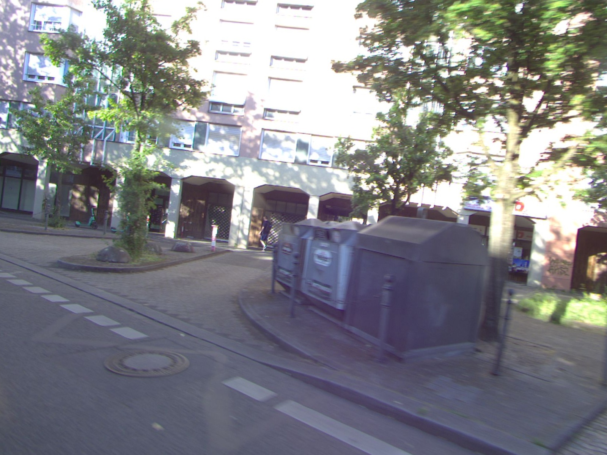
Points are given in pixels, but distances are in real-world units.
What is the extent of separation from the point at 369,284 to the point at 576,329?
6568mm

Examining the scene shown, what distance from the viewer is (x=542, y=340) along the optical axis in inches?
264

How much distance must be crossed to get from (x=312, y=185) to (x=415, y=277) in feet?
50.9

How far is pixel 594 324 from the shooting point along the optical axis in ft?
27.7

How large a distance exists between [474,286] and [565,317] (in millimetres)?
5627

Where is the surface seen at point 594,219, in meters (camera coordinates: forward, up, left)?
(17.56, 0.38, -14.36)

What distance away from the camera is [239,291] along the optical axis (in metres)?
8.66

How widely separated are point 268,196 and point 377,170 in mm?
10302

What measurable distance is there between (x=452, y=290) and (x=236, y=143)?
17.4 meters

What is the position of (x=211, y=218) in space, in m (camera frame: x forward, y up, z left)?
(26.11, 0.56, 6.22)

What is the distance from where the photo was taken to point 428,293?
4.67 m

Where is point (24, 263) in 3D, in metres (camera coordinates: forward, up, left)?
(9.23, -0.82, 6.52)

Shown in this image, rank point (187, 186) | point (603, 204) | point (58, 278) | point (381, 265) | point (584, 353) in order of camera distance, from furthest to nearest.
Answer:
point (187, 186) > point (603, 204) > point (58, 278) > point (584, 353) > point (381, 265)

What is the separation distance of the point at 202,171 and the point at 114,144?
5214 mm

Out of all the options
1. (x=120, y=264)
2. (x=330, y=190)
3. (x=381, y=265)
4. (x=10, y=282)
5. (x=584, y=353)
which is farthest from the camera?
(x=330, y=190)

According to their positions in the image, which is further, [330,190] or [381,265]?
[330,190]

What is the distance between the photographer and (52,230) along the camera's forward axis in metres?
17.4

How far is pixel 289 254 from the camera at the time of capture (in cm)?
761

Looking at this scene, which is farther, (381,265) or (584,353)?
(584,353)

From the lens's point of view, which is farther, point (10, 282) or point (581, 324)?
point (581, 324)

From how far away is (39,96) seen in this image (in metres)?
18.4

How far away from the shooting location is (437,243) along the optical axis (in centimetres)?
463

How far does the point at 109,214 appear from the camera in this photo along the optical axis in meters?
24.0
